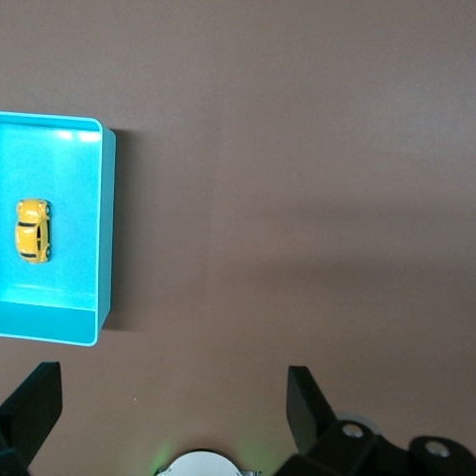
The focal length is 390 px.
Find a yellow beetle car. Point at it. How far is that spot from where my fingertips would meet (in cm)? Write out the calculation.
Where the fingertips would meet: pixel (175, 387), depth ~ 16.4 cm
Yellow beetle car: pixel (32, 227), depth ~ 59.9 cm
Forward = object depth - fingertip depth = 59.9 - 16.4 = 43.5 cm
Right of the fingertips ~ -25.1 cm
Down from the fingertips ~ -8.5 cm
Total distance = sqrt(forward**2 + right**2 + down**2) = sqrt(43.5**2 + (-25.1)**2 + (-8.5)**2) = 50.9 cm
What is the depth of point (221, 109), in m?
0.572
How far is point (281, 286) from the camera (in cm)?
62.9
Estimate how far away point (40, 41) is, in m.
0.565
